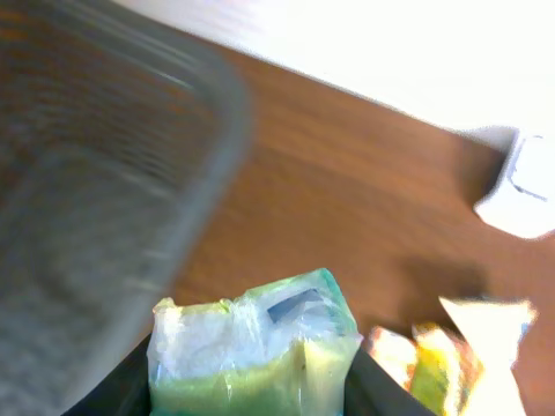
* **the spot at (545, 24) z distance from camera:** 45.1 cm.
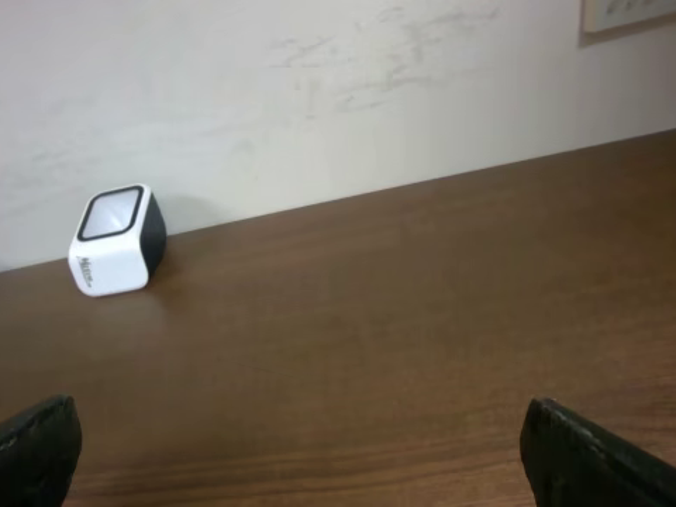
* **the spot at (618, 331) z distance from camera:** 33.6 cm.
